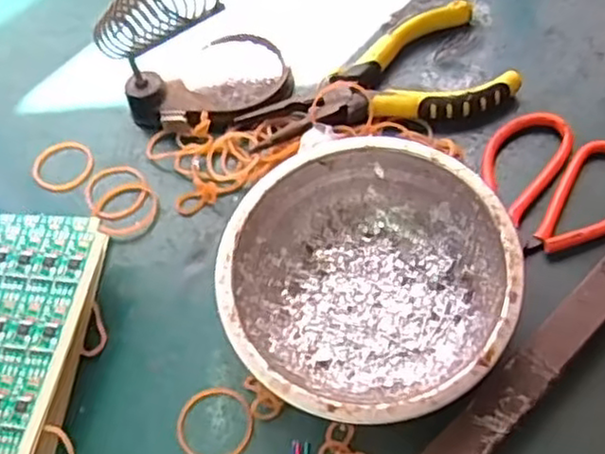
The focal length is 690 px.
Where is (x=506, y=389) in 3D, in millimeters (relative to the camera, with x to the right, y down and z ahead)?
(87, 69, 284)

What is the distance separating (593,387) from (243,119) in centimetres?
22.7

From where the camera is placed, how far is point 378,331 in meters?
0.316

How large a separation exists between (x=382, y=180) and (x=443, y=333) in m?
0.079

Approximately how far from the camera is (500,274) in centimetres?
29.2

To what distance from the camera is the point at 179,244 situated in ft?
1.188

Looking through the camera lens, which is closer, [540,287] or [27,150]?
[540,287]

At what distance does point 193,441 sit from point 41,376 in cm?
6.9

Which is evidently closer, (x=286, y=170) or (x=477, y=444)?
(x=477, y=444)

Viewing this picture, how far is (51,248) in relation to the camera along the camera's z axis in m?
0.334

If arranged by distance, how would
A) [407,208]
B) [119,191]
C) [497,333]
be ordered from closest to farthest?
[497,333] → [407,208] → [119,191]

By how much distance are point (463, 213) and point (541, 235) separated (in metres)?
0.053

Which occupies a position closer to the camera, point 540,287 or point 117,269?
point 540,287

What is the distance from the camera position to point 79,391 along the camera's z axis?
1.086 ft

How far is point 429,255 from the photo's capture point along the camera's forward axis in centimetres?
33.1

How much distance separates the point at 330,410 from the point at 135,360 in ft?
0.355

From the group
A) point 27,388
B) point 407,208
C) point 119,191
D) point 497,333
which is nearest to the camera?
point 497,333

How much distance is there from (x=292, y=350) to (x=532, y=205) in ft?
0.469

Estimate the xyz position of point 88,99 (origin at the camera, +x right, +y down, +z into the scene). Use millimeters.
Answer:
(-123, -74, 421)

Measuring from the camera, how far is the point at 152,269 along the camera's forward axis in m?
0.355

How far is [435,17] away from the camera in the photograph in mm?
402

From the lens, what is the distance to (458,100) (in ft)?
1.202

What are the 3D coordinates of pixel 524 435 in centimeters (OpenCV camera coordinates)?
(9.7, 9.1, 28.9)
